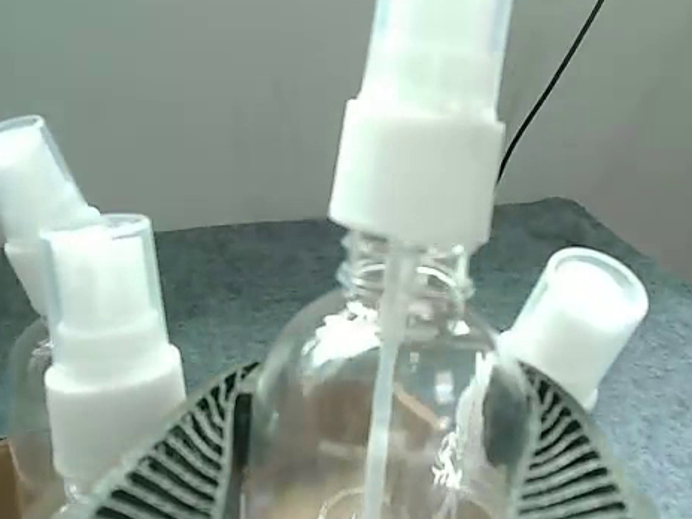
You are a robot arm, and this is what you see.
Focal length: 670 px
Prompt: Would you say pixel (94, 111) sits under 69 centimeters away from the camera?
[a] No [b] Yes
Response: [b]

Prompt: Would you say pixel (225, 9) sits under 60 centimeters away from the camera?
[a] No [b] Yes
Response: [b]

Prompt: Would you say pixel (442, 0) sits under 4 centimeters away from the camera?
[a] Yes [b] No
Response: [b]

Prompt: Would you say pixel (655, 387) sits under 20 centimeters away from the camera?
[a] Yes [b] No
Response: [b]

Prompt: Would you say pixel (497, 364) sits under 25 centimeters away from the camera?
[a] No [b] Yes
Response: [b]

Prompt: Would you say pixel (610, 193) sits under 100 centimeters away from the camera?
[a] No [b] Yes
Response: [b]

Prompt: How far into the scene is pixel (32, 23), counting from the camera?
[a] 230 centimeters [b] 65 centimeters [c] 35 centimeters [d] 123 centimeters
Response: [c]

